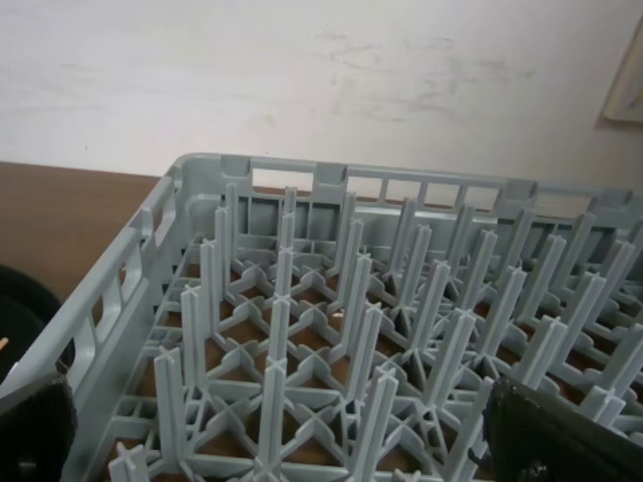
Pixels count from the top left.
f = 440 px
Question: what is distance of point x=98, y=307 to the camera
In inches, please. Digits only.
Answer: 10.1

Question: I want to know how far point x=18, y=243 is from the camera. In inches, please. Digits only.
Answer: 16.9

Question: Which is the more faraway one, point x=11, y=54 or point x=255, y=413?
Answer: point x=11, y=54

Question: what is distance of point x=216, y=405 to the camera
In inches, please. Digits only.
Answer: 10.7

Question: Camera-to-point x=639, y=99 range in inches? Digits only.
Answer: 22.5

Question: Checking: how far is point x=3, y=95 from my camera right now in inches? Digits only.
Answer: 22.2

